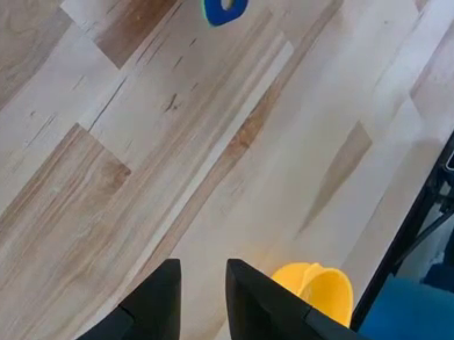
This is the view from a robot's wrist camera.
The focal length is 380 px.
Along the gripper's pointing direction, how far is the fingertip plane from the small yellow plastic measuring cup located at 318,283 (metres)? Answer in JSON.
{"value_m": 0.158}
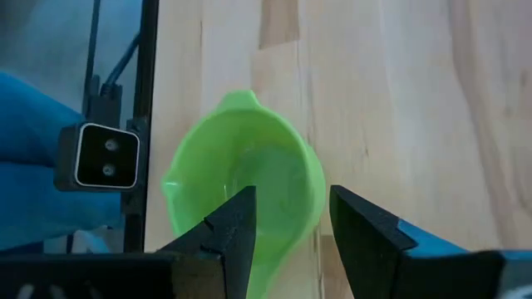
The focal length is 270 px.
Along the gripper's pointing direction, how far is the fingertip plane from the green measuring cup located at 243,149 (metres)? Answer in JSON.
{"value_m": 0.065}
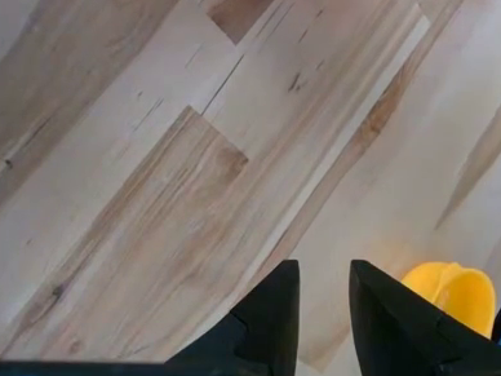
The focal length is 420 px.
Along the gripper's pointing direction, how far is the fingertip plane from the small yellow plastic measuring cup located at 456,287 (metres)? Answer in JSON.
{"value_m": 0.158}
